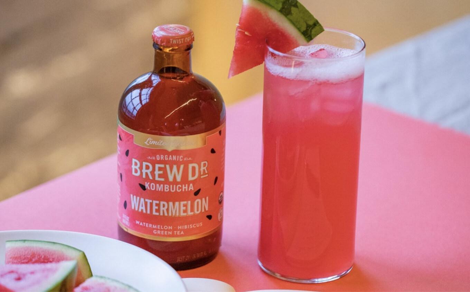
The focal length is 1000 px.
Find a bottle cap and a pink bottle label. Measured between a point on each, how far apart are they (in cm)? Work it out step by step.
Bottle cap: pixel (173, 35), depth ~ 66.8 cm
Pink bottle label: pixel (170, 184), depth ~ 68.4 cm
Offset across the image ~ 10.0 cm
Depth offset = 68.4 - 66.8 = 1.6 cm
Straight-line distance = sqrt(offset across the image**2 + depth offset**2) = sqrt(10.0**2 + 1.6**2) = 10.1 cm
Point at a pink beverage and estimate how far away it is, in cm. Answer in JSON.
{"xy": [311, 159], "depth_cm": 67.5}
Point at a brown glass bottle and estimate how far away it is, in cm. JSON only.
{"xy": [174, 117], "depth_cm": 67.6}
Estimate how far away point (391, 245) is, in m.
0.756
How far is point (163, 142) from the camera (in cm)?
67.3
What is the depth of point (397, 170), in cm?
86.9
